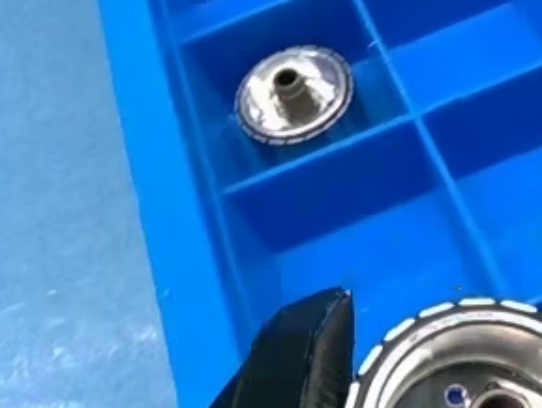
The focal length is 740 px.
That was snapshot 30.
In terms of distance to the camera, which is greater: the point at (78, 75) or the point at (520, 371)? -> The point at (78, 75)
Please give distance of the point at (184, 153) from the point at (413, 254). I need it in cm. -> Approximately 6.5cm
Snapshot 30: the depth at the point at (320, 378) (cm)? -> Approximately 8.9cm
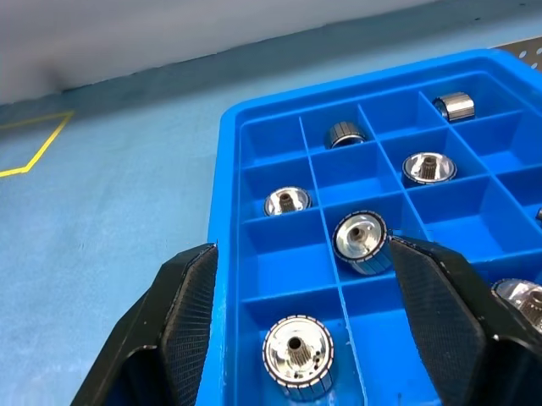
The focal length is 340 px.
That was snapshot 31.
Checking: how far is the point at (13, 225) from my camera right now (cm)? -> Approximately 34.6cm
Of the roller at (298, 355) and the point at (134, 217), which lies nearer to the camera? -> The roller at (298, 355)
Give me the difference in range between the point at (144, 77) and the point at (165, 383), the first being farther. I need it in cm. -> Approximately 50.5cm
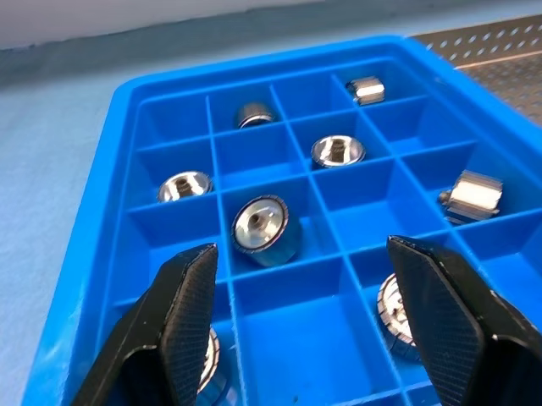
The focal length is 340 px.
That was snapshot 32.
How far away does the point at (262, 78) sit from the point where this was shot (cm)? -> Approximately 26.3cm
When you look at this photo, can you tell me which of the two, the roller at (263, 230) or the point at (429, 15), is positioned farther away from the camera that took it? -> The point at (429, 15)
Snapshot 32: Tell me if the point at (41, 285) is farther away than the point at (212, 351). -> Yes
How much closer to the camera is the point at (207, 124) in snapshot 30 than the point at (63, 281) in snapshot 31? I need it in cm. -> 7.0cm
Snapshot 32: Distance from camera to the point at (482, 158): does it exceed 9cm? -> Yes
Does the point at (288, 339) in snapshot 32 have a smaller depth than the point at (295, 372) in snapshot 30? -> No
